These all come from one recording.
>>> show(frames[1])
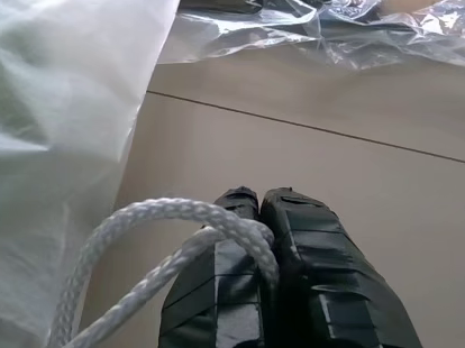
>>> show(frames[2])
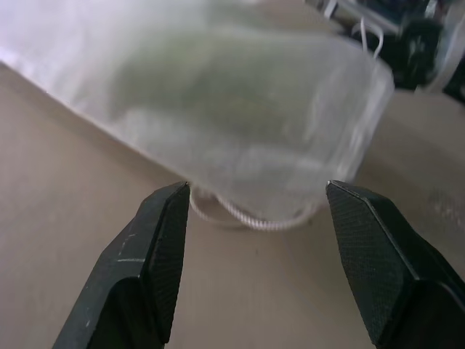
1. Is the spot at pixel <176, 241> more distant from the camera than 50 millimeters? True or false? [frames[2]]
True.
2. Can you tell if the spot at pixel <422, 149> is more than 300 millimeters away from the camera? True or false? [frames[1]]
False.
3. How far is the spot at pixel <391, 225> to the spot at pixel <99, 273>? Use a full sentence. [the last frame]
The spot at pixel <391, 225> and the spot at pixel <99, 273> are 68 millimeters apart.
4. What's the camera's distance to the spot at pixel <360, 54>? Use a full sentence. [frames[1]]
The z-distance from the camera to the spot at pixel <360, 54> is 233 millimeters.
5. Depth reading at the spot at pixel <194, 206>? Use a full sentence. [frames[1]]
From where the picture was taken, the spot at pixel <194, 206> is about 70 millimeters away.
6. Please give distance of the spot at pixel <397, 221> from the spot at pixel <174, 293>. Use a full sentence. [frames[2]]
The spot at pixel <174, 293> lies at a distance from the spot at pixel <397, 221> of about 60 millimeters.
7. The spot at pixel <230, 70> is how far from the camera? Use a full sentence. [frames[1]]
The distance from the camera to the spot at pixel <230, 70> is 231 millimeters.
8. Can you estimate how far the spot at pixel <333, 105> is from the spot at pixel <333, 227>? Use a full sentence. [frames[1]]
The spot at pixel <333, 105> lies at a distance from the spot at pixel <333, 227> of about 153 millimeters.
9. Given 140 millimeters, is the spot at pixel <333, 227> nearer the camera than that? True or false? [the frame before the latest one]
True.
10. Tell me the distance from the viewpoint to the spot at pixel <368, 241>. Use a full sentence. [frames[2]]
From where the picture was taken, the spot at pixel <368, 241> is about 74 millimeters away.
